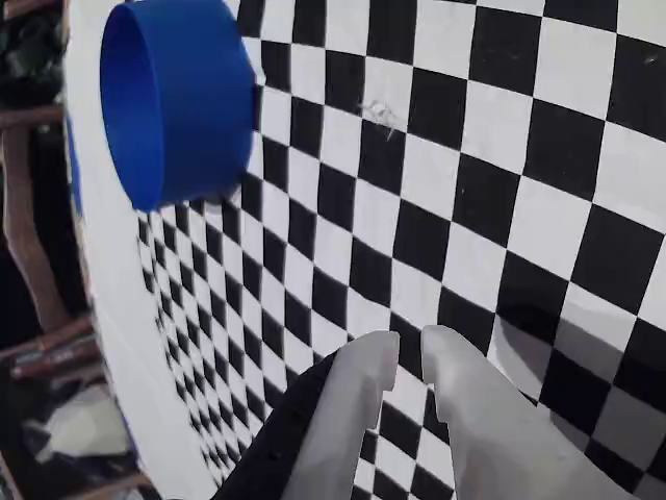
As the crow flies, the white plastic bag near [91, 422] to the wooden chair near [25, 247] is 27.8 inches.
